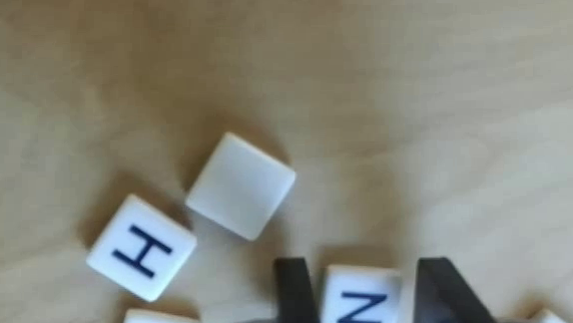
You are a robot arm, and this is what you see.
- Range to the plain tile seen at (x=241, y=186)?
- Approx. 16.1 cm
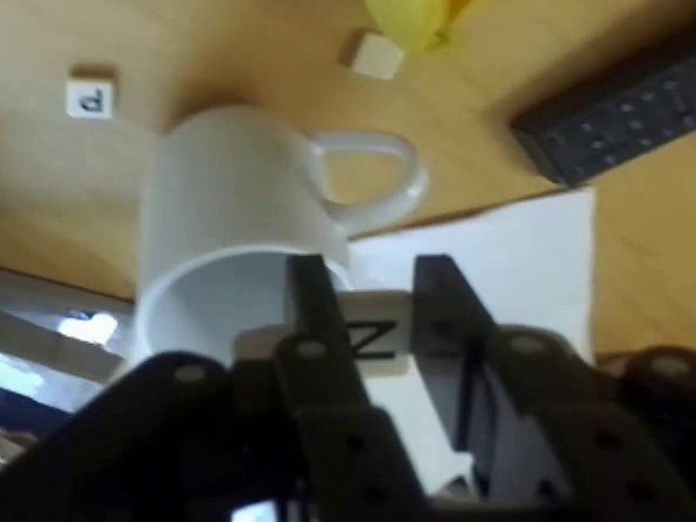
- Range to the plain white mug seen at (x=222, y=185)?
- Approx. 30.8 cm
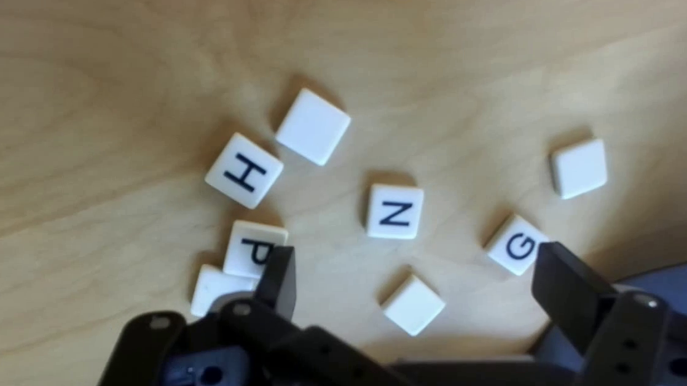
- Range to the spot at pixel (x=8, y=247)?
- Approx. 14.1 cm
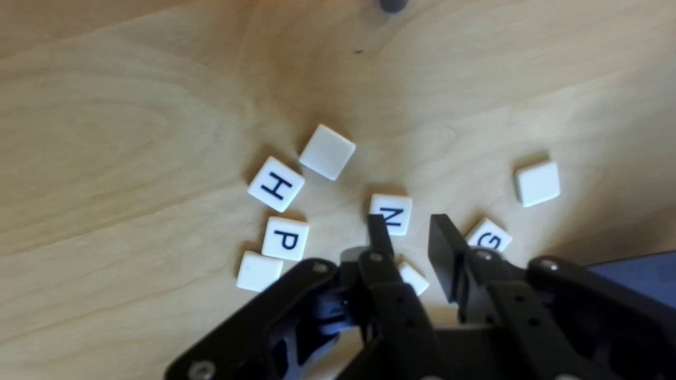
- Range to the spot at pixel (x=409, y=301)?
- Approx. 9.7 cm
